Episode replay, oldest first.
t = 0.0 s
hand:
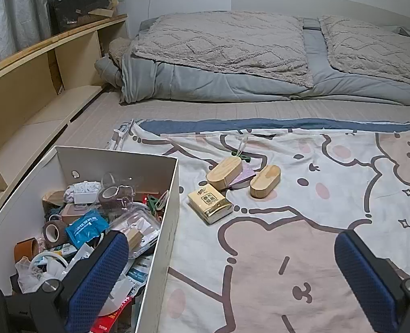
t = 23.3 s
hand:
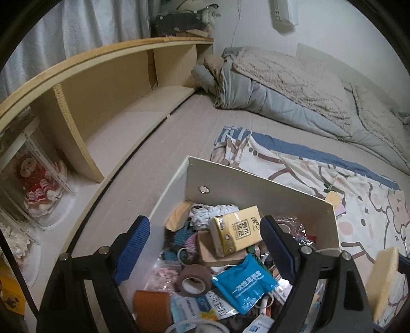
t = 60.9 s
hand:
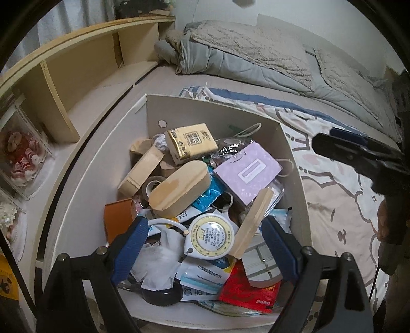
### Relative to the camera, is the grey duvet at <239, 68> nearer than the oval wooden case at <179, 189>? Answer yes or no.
No.

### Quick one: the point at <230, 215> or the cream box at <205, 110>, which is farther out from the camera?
That would be the cream box at <205, 110>.

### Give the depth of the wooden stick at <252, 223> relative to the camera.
Around 0.172 m.

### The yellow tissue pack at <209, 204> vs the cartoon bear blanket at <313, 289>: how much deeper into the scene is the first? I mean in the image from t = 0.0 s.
My estimate is 0.140 m.

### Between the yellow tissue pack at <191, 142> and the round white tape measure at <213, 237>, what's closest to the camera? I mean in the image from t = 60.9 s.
The closer one is the round white tape measure.

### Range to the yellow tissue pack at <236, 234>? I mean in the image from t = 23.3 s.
The yellow tissue pack at <236, 234> sits about 0.191 m away.

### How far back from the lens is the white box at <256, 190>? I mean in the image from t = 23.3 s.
Maybe 0.235 m.

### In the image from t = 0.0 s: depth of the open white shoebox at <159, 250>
Approximately 0.291 m.

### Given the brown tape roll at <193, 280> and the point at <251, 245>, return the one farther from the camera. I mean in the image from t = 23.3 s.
The point at <251, 245>.

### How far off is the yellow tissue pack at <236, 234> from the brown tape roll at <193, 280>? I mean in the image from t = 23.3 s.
The distance is about 0.081 m.

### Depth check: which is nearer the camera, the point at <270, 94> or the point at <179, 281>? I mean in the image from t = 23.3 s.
That's the point at <179, 281>.

